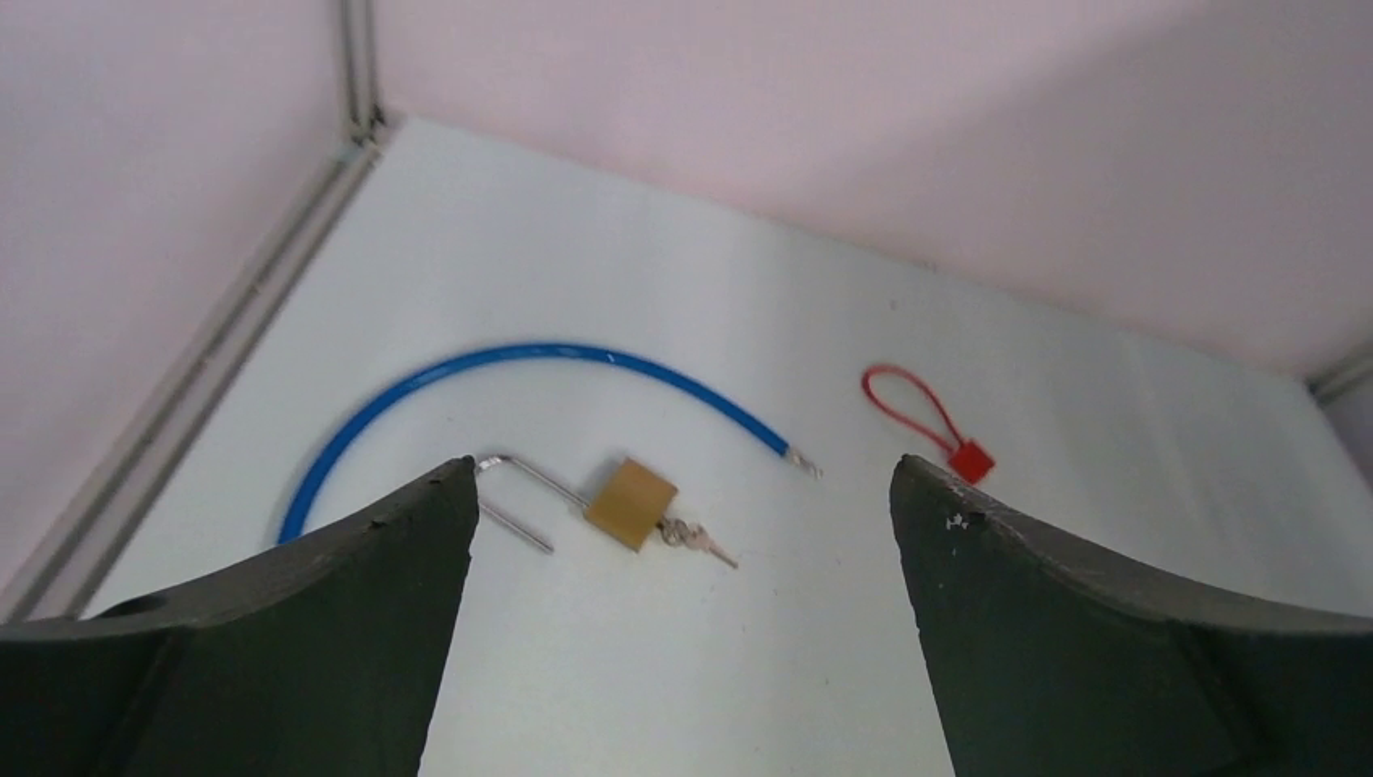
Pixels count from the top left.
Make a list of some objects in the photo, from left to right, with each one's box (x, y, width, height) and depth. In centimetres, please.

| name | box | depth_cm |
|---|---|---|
| brass padlock | [584, 458, 94, 94] | 48.4 |
| red loop tag | [861, 364, 135, 120] | 59.5 |

